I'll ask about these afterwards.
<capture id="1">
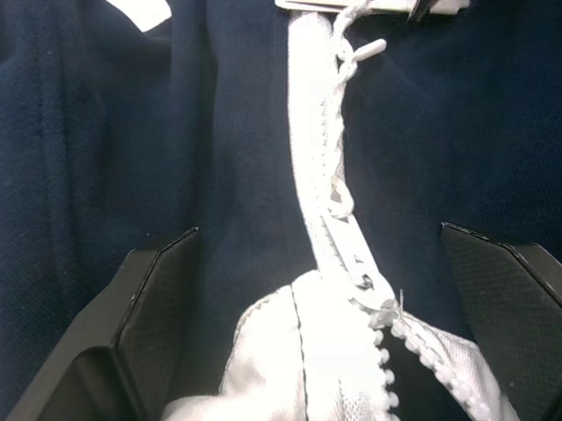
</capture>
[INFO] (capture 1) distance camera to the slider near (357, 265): 9.1 centimeters
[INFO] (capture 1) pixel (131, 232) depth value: 9.4 centimeters
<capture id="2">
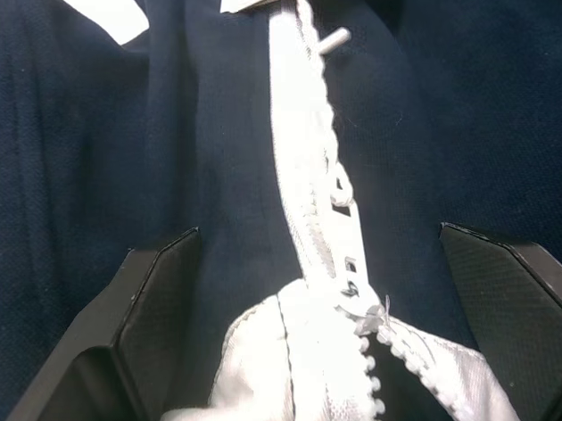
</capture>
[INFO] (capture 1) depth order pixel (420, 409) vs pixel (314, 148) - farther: Pixel (314, 148)
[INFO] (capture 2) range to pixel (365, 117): 11.2 centimeters
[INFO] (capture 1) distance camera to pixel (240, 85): 11.2 centimeters
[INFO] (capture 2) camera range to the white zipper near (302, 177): 10.1 centimeters
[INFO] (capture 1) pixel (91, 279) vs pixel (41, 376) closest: Pixel (41, 376)
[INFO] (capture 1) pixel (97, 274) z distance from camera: 8.4 centimeters
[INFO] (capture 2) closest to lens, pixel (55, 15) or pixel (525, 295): Pixel (525, 295)
